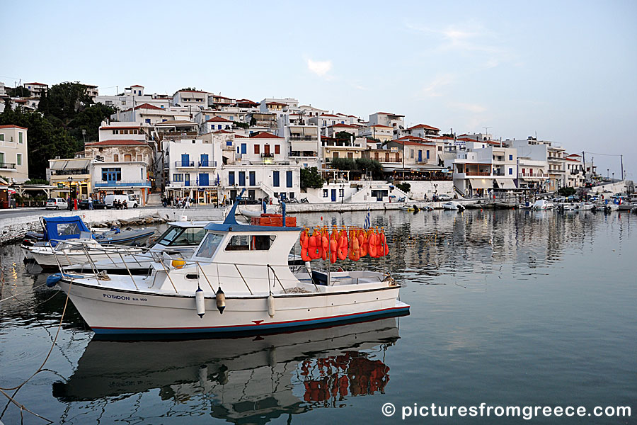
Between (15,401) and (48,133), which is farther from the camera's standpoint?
(48,133)

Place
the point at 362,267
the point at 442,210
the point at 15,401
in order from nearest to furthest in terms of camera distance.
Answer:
the point at 15,401 < the point at 362,267 < the point at 442,210

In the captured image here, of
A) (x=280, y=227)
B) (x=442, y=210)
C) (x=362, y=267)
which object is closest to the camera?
(x=280, y=227)

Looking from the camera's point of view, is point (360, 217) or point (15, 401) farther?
point (360, 217)

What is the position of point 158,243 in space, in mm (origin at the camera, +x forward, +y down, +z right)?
(20094, 1289, -6682)

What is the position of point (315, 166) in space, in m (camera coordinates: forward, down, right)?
(68.25, -6.59, -0.45)

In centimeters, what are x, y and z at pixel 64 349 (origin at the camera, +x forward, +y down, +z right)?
(1163, 332, -615)

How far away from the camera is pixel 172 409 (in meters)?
8.87

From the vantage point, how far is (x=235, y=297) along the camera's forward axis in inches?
465

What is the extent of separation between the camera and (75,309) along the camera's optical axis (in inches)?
598

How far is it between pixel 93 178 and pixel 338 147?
35661mm

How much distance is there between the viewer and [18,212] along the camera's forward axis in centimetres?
3556

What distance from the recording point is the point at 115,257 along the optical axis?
1900cm

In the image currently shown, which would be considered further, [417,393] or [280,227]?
[280,227]

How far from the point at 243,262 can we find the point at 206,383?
3.54 m

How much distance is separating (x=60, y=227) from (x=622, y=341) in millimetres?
24237

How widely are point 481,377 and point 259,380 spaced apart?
184 inches

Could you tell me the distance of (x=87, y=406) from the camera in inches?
351

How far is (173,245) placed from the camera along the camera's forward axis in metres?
19.5

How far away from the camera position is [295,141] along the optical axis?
68562 millimetres

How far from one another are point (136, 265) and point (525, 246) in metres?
24.0

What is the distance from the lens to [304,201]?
62.3 m

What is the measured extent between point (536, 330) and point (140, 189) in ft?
165
